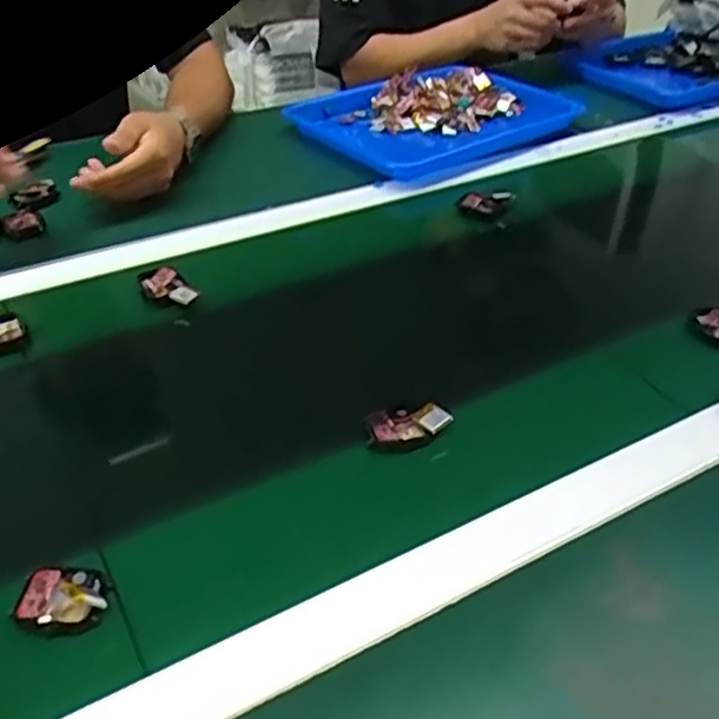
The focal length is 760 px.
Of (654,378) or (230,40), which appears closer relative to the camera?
(654,378)

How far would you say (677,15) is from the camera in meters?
1.320

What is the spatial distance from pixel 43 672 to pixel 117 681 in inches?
1.55

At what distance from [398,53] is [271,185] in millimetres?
448

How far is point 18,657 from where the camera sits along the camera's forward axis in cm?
40.4

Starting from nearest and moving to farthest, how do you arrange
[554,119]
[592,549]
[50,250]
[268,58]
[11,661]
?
[11,661] < [592,549] < [50,250] < [554,119] < [268,58]

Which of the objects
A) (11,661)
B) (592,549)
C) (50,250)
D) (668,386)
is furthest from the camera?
(50,250)

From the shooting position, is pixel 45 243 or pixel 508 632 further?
pixel 45 243

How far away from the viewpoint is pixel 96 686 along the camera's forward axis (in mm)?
415

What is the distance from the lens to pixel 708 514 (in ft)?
1.568

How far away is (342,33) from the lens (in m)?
1.210

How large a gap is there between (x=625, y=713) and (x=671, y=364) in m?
0.294

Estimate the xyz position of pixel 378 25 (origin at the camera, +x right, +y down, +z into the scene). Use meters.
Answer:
(0.031, -0.524, 1.194)

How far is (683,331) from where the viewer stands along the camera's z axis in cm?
63.0

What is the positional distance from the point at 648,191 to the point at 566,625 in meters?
2.068

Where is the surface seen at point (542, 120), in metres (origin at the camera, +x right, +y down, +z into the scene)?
(0.235, -0.306, 0.975)

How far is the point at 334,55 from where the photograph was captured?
4.054 ft

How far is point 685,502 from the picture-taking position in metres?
0.482

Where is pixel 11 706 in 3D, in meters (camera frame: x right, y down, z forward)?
(-0.181, 0.180, 0.395)

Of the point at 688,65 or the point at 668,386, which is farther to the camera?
the point at 688,65

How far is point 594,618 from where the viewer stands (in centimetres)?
42.3

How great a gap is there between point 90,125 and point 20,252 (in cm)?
38.1

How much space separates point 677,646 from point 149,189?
0.613m
